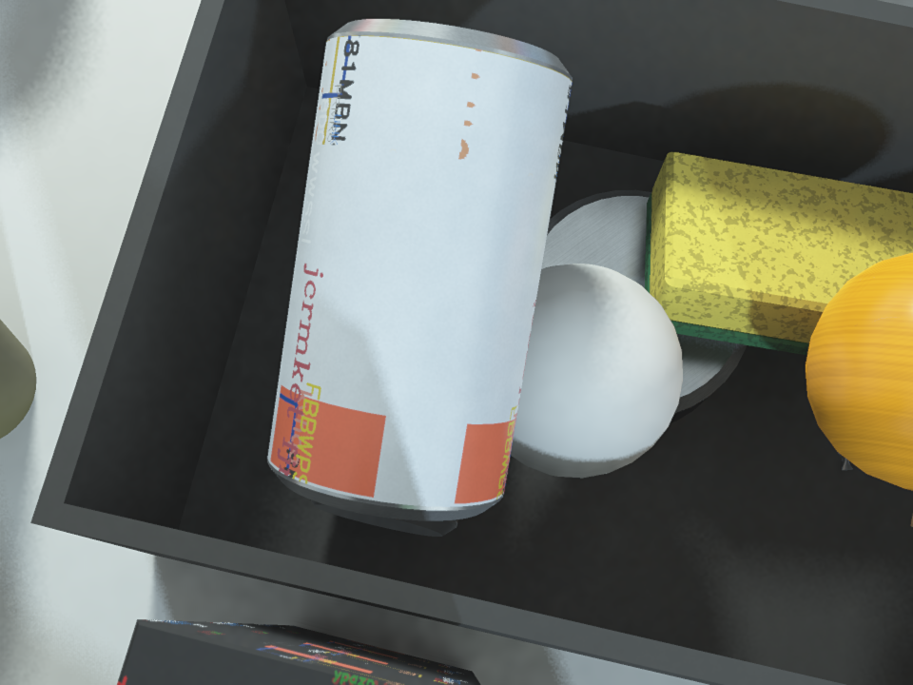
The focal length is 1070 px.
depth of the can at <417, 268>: 10 inches.
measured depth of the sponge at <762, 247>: 14 inches.
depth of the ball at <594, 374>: 12 inches.
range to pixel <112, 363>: 11 inches.
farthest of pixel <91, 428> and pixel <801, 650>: Pixel <801, 650>.
